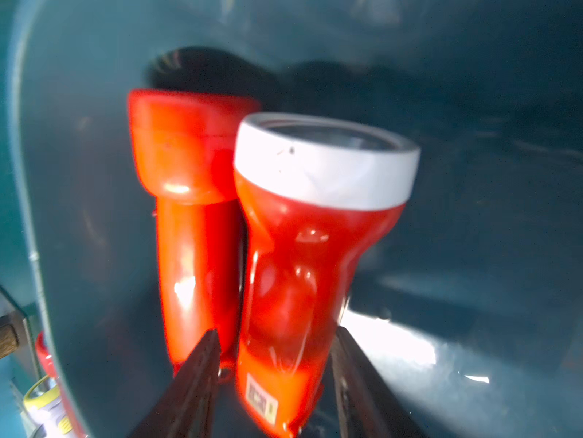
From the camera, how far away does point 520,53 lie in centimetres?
6.9

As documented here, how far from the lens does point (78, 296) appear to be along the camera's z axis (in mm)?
94

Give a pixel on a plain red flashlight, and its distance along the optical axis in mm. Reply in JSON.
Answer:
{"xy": [191, 189], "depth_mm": 70}

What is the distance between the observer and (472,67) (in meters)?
0.07

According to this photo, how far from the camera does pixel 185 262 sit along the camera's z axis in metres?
0.08

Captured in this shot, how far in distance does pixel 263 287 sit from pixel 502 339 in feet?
0.26

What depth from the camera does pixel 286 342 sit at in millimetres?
78

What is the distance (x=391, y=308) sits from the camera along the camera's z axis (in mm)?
101

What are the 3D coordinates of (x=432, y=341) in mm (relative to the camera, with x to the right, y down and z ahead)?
(51, 42, 98)

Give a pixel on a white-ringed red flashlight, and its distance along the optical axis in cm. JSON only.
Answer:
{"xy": [296, 265], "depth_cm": 6.8}

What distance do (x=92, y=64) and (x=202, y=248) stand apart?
63 millimetres

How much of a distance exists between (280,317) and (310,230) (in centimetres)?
3.0

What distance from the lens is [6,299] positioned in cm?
33.4

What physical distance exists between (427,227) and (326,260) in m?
0.04

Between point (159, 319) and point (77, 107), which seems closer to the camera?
point (77, 107)

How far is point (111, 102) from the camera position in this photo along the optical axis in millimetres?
78

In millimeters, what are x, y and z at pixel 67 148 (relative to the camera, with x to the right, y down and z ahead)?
(-75, -22, 74)

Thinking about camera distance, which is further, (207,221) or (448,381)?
(448,381)

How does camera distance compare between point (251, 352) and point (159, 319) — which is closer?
point (251, 352)
